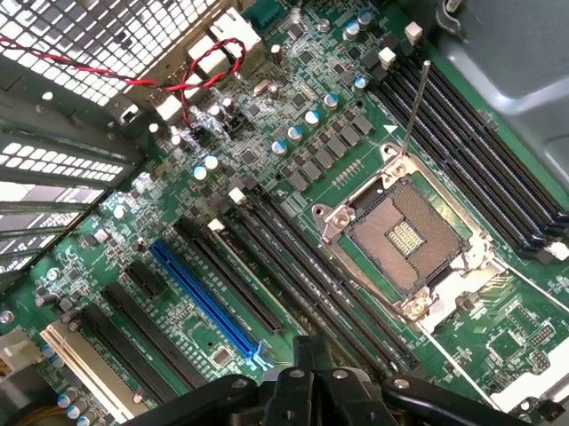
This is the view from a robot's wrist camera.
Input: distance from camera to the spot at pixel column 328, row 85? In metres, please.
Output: Approximately 0.215 m.
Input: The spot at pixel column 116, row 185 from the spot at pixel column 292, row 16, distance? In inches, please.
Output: That's roughly 6.0 in.
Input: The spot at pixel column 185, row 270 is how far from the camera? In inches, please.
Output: The depth is 8.4 in.
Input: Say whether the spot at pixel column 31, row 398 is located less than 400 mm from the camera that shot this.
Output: Yes.
